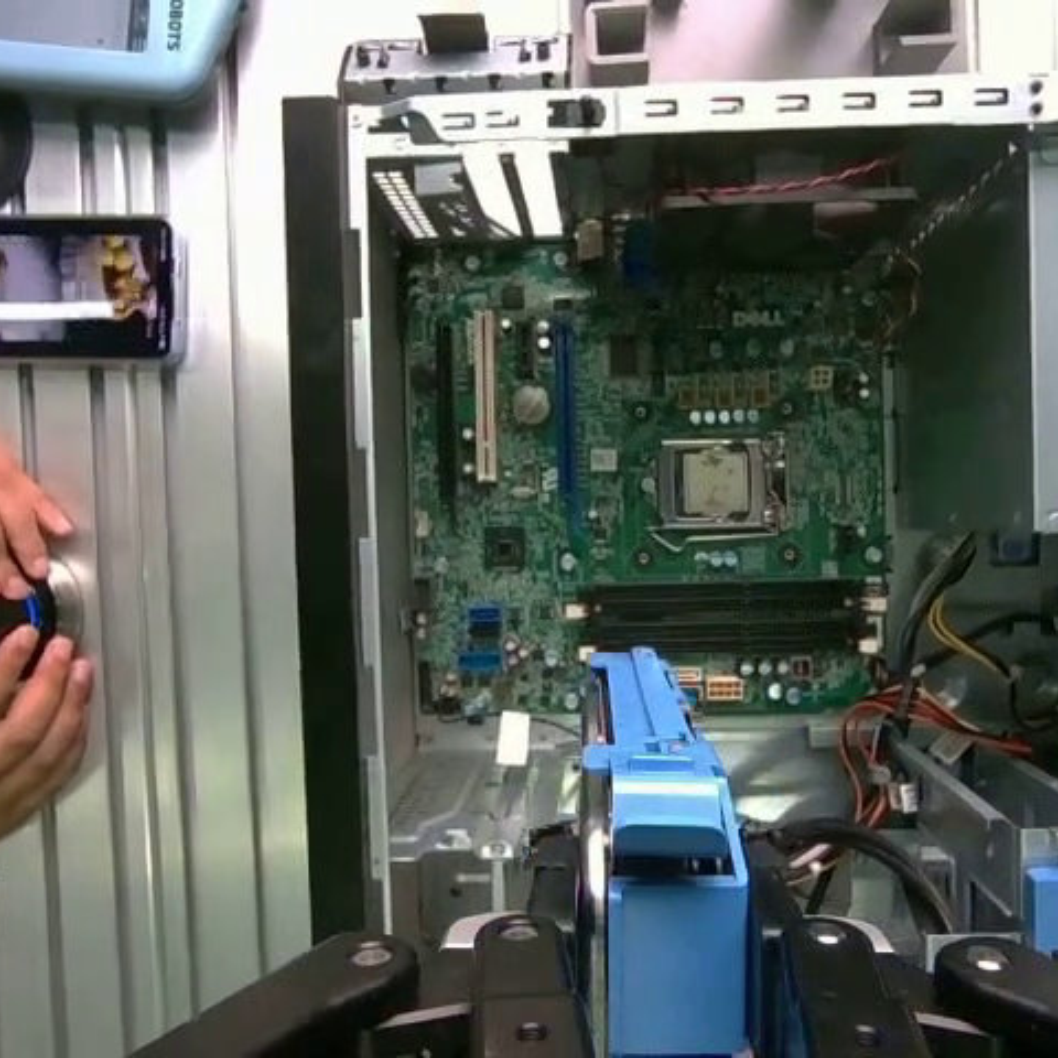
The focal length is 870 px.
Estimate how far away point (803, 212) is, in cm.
31.9
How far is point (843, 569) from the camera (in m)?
0.447
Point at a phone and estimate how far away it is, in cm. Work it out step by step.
Position in the image: (84, 292)
Edge pixels: (35, 217), (35, 360)
Span in pixels = 360 - 217 = 143 px
Physical span ≈ 7.6 cm
Distance from the camera = focal length * physical span / span in pixels = 870 * 7.6 / 143 = 46.2 cm
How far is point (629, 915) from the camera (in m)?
0.130
